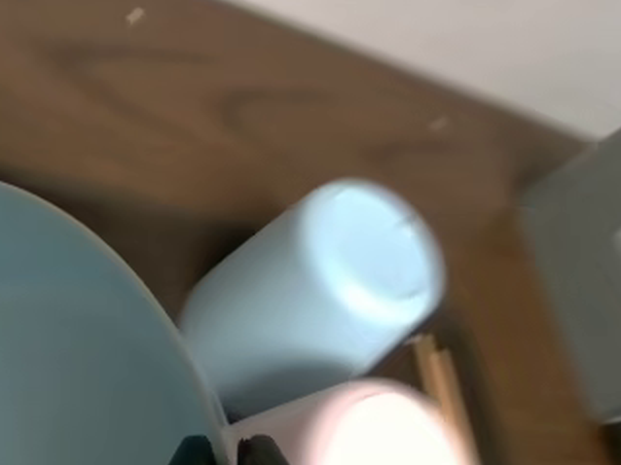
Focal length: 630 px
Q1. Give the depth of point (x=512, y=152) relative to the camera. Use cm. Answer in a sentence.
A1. From the lens, point (x=512, y=152) is about 50.4 cm away.

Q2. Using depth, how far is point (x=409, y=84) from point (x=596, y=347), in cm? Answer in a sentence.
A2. Taking depth into account, point (x=409, y=84) and point (x=596, y=347) are 21.7 cm apart.

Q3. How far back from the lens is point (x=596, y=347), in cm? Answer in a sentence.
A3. Seen from the camera, point (x=596, y=347) lies at a depth of 38.4 cm.

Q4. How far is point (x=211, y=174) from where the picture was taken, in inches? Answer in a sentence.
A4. Point (x=211, y=174) sits 12.5 in from the camera.

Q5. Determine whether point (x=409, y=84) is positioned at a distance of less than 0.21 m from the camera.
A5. no

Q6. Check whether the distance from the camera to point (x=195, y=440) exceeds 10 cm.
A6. no

